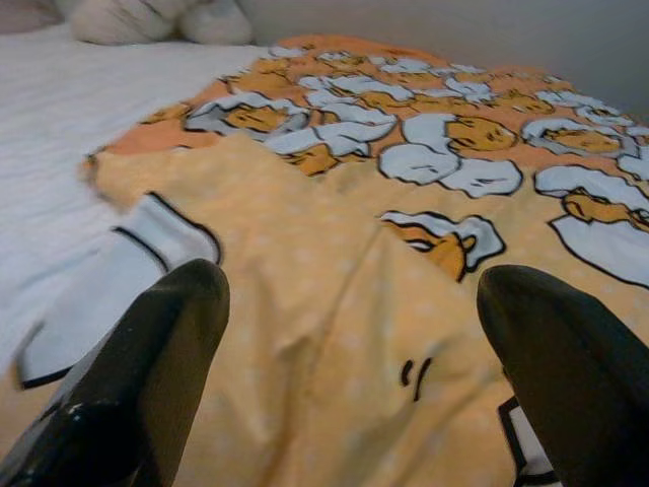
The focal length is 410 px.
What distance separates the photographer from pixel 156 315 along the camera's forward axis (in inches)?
2.77

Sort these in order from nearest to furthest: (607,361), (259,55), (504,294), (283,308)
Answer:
(607,361) → (504,294) → (283,308) → (259,55)

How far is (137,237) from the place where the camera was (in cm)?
29.2

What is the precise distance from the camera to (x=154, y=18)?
1048 mm

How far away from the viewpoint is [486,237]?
34.3 cm

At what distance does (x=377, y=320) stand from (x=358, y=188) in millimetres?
212

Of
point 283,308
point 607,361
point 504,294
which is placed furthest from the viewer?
point 283,308

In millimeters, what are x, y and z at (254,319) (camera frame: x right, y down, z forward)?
(-39, 45, 231)

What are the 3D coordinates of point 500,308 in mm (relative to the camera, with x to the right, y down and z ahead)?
(42, 17, 96)

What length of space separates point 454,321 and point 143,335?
186 mm

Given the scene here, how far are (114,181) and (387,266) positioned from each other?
0.300m

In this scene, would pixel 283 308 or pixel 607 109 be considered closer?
pixel 283 308

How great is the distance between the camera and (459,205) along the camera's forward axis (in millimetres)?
387

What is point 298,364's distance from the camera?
21.2 centimetres

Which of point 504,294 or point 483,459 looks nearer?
point 504,294

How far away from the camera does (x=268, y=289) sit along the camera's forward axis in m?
0.238

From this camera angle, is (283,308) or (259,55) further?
(259,55)

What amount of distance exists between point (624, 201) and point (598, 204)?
3.5cm

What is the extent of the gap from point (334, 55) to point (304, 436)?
3.182ft

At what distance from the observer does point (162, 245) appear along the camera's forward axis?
0.936 ft

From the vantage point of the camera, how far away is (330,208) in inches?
11.48

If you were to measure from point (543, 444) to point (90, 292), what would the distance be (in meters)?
0.271

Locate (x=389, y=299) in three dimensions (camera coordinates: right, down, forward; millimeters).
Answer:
(38, 34, 229)
